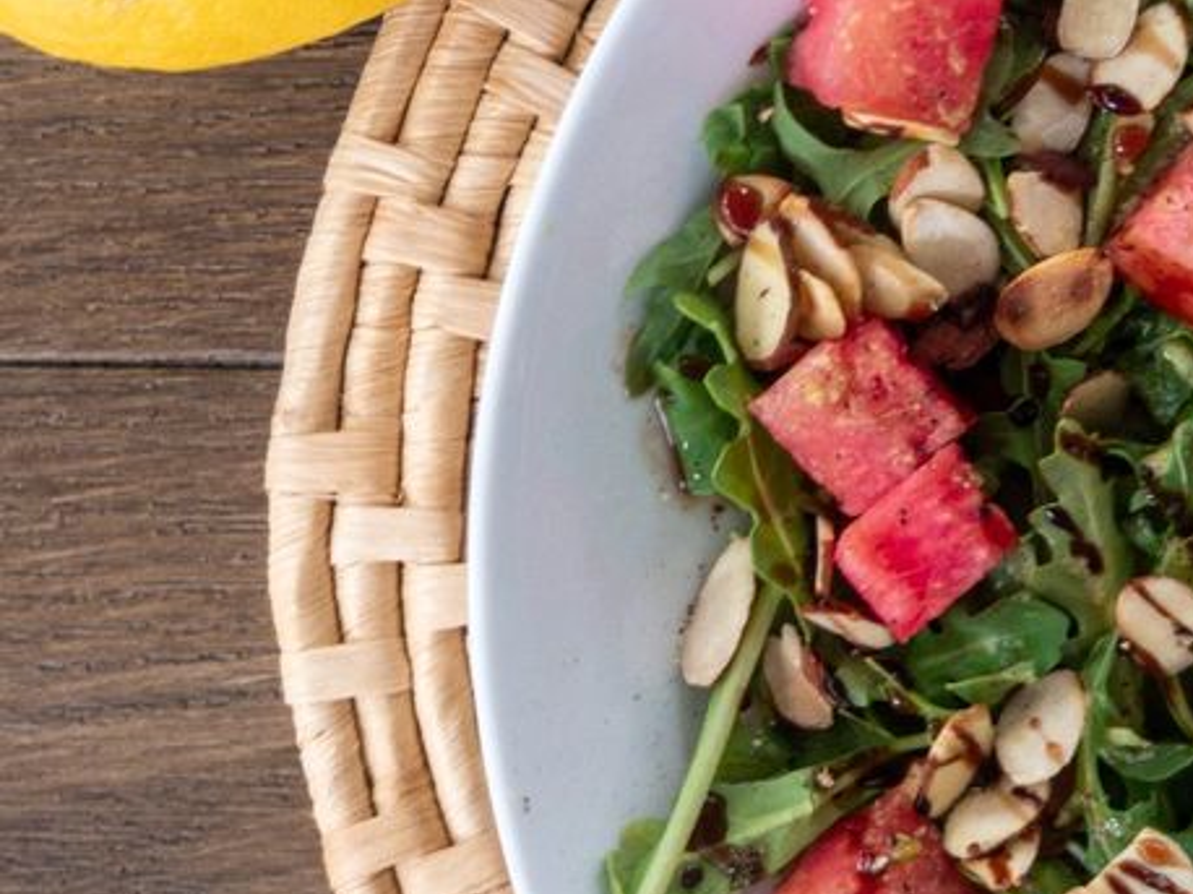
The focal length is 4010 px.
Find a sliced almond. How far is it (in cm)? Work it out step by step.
Pixel: (720, 613)
Opposite edges: (696, 686), (743, 535)
Size in pixels = √((743 - 696)² + (686 - 535)²) = 158 px
Real size ≈ 1.9 cm
Depth = focal length × real size / size in pixels = 4010 × 1.9 / 158 = 48.2 cm
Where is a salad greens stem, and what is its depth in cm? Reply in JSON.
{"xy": [694, 783], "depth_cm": 48.2}
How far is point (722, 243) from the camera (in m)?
0.484
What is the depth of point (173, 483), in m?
0.558
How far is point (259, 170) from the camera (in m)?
0.554
